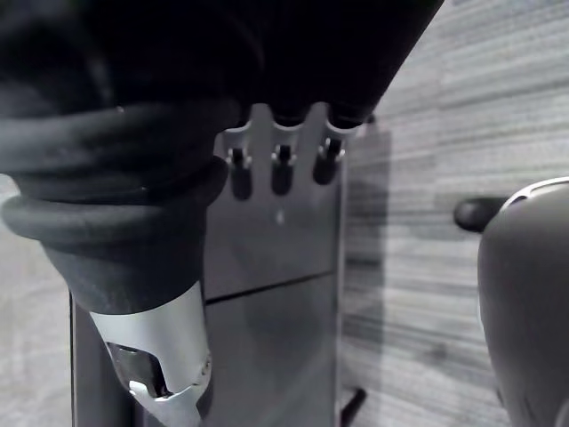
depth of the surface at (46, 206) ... 5 cm
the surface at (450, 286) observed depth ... 56 cm
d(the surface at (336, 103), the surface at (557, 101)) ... 60 cm
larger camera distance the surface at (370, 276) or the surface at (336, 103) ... the surface at (370, 276)
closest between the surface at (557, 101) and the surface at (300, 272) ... the surface at (300, 272)
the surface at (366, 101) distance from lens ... 10 cm
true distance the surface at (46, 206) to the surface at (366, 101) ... 10 cm
